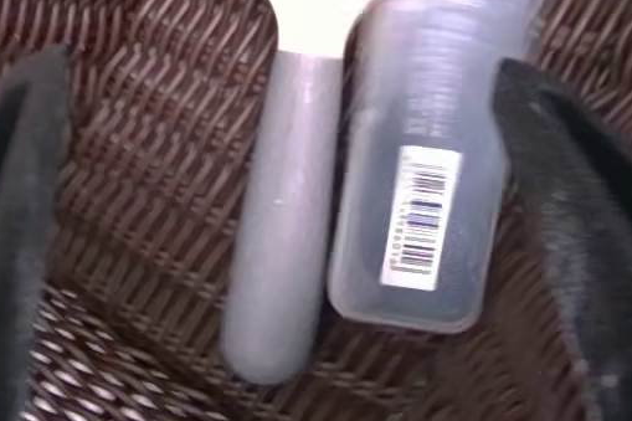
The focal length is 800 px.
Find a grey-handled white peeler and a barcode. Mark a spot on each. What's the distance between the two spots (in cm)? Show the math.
Grey-handled white peeler: at (286, 154), depth ≈ 20.0 cm
Barcode: at (422, 201), depth ≈ 18.6 cm
Offset across the image ≈ 3.2 cm
Depth offset = 20.0 − 18.6 = 1.4 cm
Distance = √(offset across the image² + depth offset²) = √(3.2² + 1.4²) = 3.5 cm
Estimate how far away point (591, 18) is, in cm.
18.7
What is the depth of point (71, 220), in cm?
25.8
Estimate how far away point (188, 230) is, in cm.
23.9
